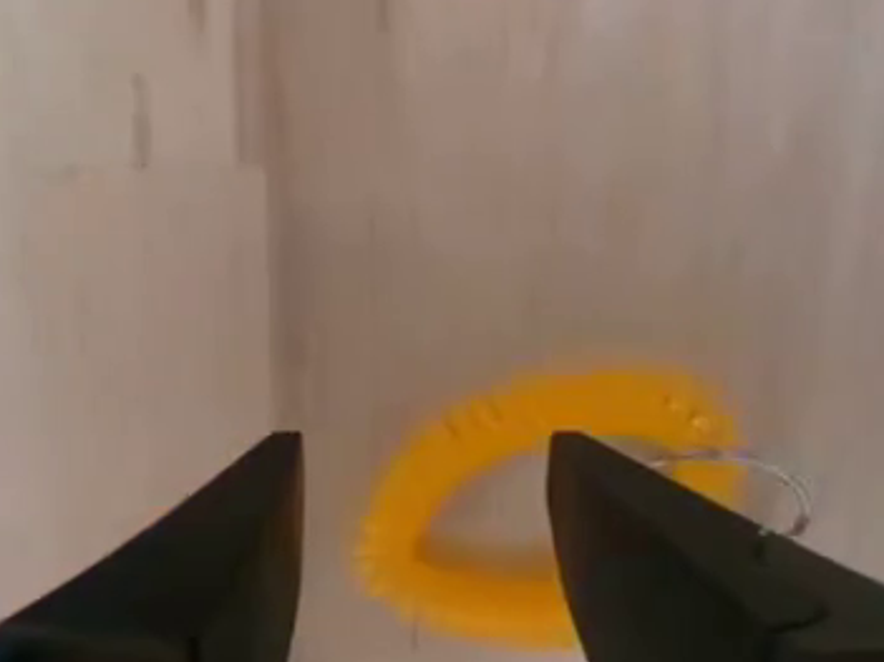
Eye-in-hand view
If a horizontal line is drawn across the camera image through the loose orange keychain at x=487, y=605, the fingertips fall above it.
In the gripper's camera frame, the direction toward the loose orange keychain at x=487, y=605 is down.
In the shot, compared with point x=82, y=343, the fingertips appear lower.
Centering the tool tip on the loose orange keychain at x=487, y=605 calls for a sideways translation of 1.3 cm to the right.
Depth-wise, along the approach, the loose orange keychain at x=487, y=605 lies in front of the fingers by 2.5 cm.
